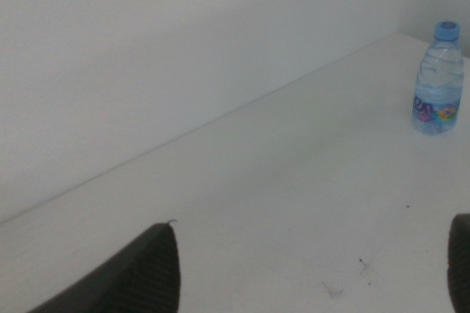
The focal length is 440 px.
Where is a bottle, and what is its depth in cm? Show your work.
Pixel: (440, 73)
Edges: (417, 75), (462, 81)
Apparent size = sqrt((462 - 417)^2 + (81 - 75)^2) = 45 px
Real size: about 5.9 cm
Distance = focal length * real size / apparent size = 440 * 5.9 / 45 = 57.7 cm
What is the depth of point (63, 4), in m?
0.524
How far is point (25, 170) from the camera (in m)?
0.590
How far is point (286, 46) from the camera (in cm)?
77.6
